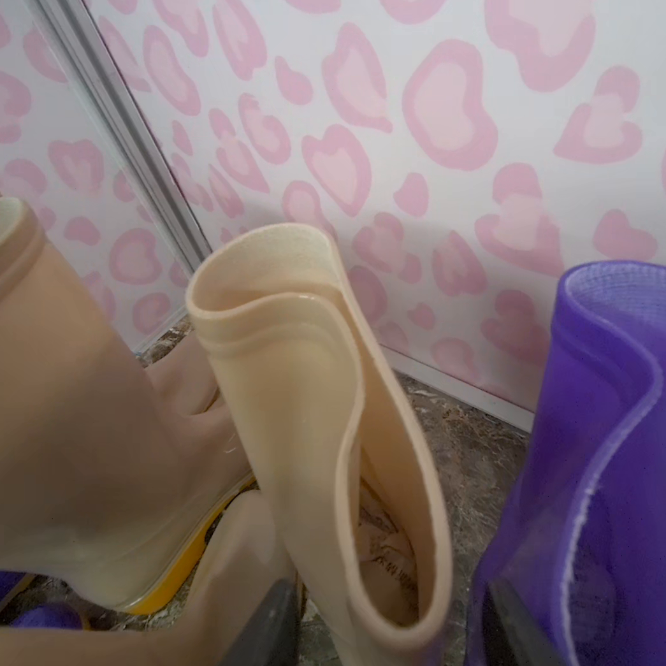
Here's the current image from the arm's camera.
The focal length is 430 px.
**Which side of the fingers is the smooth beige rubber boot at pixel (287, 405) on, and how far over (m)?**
0.040 m left.

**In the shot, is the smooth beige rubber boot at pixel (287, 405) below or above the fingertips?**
Above.

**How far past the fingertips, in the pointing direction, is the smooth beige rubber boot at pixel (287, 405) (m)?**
0.079 m.

